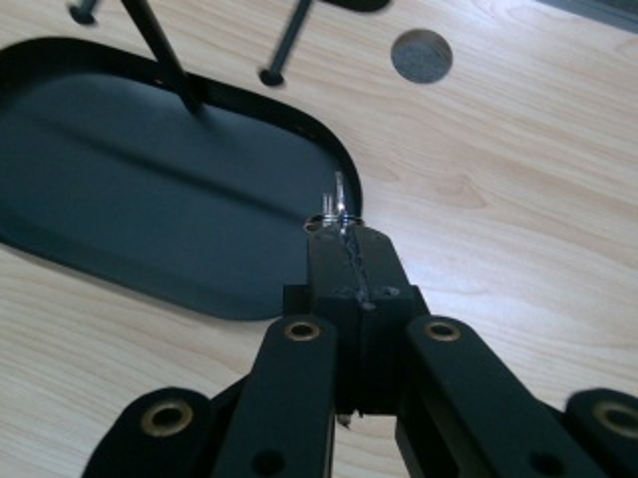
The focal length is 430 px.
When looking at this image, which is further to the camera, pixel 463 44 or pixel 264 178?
pixel 463 44

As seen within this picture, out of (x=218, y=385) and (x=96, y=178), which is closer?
(x=218, y=385)

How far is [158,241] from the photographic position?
307mm

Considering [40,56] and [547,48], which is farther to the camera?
[547,48]

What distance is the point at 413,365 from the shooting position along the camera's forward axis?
72 millimetres

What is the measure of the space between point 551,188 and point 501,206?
4.2cm

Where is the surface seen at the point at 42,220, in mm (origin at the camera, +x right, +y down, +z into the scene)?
(-199, -14, 307)

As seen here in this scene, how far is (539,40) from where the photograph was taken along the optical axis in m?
0.352

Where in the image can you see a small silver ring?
[339,212]

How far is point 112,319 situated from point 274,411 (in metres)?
0.278

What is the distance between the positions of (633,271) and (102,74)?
0.423m

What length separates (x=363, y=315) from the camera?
8.3cm

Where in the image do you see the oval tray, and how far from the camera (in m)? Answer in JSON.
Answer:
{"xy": [8, 90], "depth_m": 0.320}

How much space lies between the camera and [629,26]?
110.5 centimetres

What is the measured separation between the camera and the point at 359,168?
32.4 centimetres

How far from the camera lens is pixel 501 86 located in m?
0.342

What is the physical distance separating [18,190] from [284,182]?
0.194m

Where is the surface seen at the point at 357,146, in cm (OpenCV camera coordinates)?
(2.9, -7.0, 32.7)

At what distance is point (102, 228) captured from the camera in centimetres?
30.7
